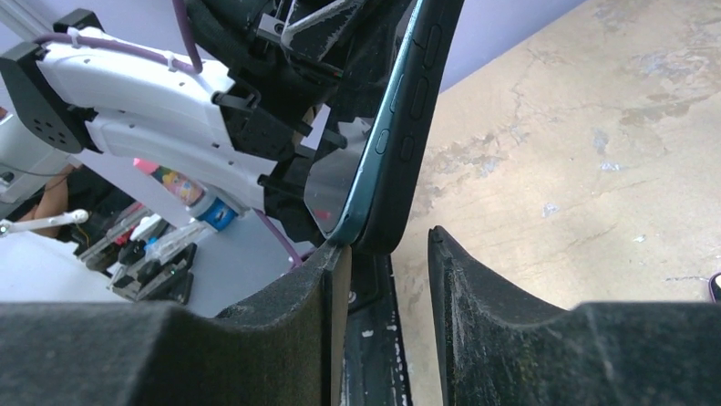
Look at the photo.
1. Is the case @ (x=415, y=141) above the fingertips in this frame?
Yes
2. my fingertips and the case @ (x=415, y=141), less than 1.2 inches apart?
No
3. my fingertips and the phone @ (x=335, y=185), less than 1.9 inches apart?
Yes
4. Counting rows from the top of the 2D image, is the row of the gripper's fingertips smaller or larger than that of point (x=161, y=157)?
Larger
